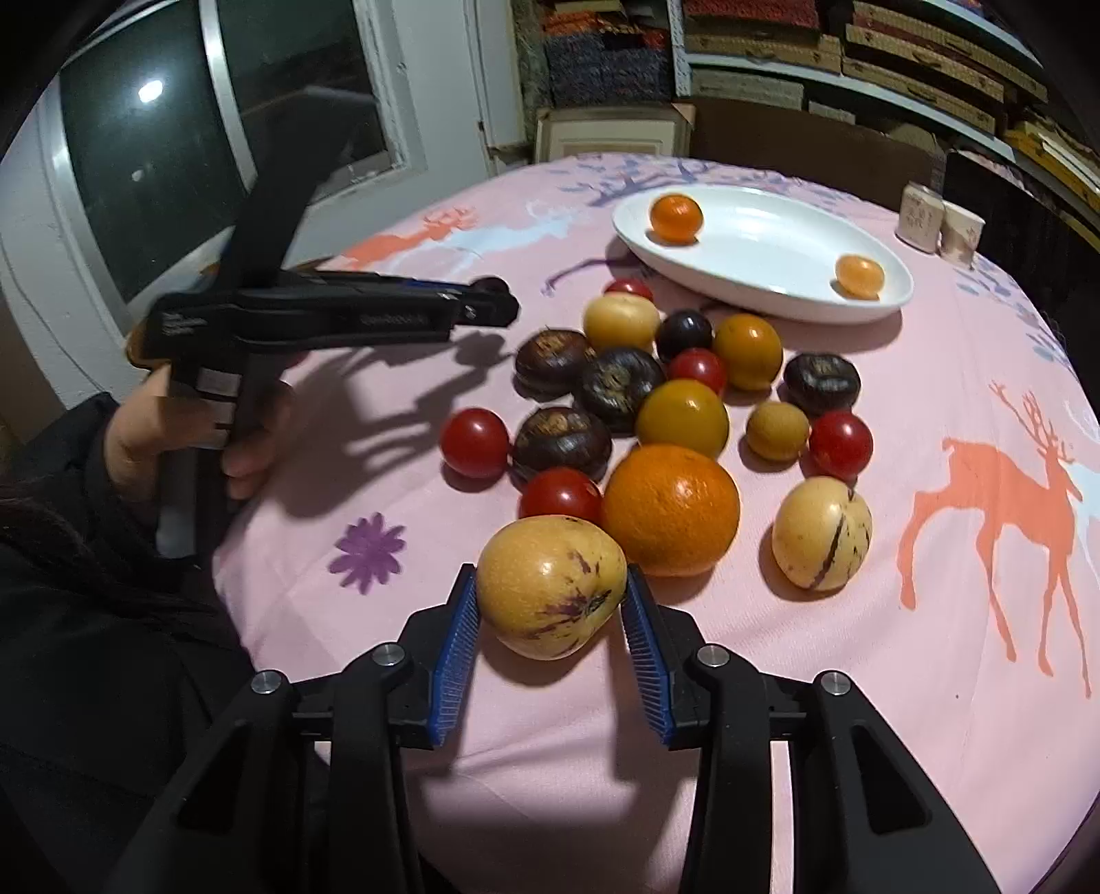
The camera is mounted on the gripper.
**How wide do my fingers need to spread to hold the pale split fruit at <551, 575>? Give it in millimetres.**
37 millimetres

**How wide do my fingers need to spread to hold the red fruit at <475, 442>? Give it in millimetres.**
29 millimetres

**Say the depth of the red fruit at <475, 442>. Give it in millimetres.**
166 millimetres

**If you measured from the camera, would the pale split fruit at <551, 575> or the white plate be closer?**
The pale split fruit

